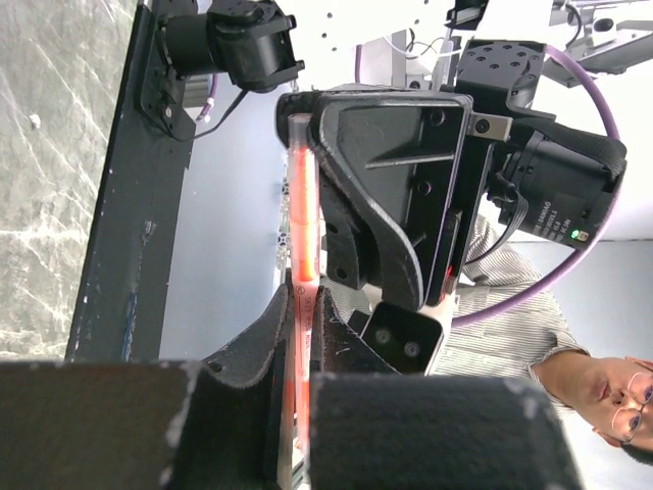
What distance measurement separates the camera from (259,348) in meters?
0.09

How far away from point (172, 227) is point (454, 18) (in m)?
0.40

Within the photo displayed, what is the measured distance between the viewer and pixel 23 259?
289mm

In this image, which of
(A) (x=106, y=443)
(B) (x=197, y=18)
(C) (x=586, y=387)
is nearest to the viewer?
(A) (x=106, y=443)

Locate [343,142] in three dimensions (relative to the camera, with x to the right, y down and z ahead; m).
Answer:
(0.006, -0.033, 0.126)

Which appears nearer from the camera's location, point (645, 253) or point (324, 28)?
point (324, 28)

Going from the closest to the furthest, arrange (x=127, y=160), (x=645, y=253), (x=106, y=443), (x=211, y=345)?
1. (x=106, y=443)
2. (x=127, y=160)
3. (x=211, y=345)
4. (x=645, y=253)

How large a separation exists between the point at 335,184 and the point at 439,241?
68 millimetres

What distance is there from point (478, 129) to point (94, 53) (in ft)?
1.15

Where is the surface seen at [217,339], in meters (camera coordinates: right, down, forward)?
(-0.159, 0.136, 0.591)

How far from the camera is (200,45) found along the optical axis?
16.81 inches

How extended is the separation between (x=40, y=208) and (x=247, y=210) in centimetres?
41.1

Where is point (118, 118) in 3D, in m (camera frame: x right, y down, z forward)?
(-0.202, -0.126, 0.387)

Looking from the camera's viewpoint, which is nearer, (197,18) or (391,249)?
(391,249)

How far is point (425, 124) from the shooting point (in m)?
0.16

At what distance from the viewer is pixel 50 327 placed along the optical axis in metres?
0.31

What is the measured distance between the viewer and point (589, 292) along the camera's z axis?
2.16 meters

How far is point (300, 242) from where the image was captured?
0.13m

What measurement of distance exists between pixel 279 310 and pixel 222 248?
512 millimetres

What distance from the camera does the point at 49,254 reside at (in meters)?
0.31

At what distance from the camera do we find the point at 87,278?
34.8cm

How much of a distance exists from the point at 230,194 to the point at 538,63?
46.7cm

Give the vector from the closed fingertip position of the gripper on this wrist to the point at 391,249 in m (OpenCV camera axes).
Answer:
(0.034, -0.017, 0.022)

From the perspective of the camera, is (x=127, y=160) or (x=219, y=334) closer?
(x=127, y=160)

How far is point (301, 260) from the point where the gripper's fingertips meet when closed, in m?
0.02

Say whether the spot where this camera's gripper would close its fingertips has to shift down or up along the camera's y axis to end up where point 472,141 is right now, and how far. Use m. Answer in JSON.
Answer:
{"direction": "up", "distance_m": 0.065}

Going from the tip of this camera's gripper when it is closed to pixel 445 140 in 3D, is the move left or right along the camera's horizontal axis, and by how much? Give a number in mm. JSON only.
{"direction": "right", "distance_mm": 55}
